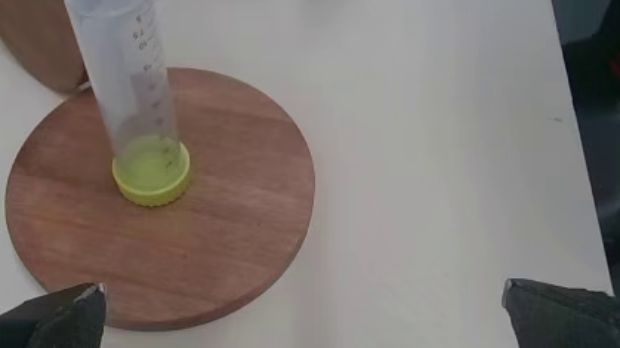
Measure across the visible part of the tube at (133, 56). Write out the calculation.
Physical size ≈ 2.7 cm
Edges: (85, 66), (162, 50)
Apparent size = √((162 - 85)² + (66 - 50)²) = 79 px
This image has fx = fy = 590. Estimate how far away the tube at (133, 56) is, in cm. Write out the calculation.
Depth = focal length × physical size / apparent size = 590 × 2.7 / 79 = 20.2 cm
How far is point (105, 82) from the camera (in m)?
0.207
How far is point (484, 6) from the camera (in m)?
0.338
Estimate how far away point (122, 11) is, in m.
0.183
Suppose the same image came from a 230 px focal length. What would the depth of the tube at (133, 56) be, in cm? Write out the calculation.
Depth = focal length × physical size / apparent size = 230 × 2.7 / 79 = 7.9 cm
